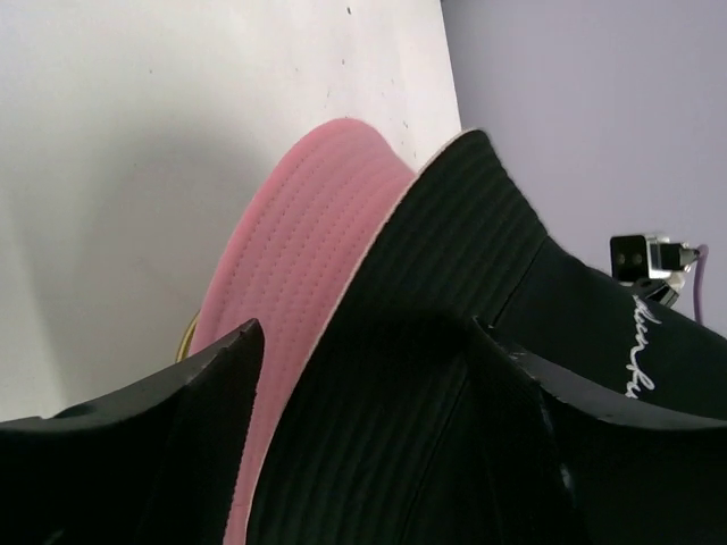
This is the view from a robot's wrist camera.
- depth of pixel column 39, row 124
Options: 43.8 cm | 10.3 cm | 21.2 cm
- 21.2 cm
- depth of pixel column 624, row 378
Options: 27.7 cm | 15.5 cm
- 15.5 cm
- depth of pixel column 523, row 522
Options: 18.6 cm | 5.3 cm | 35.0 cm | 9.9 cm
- 9.9 cm
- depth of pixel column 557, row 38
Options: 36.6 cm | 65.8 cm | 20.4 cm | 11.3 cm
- 65.8 cm
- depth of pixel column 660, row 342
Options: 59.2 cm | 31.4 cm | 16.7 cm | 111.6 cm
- 16.7 cm
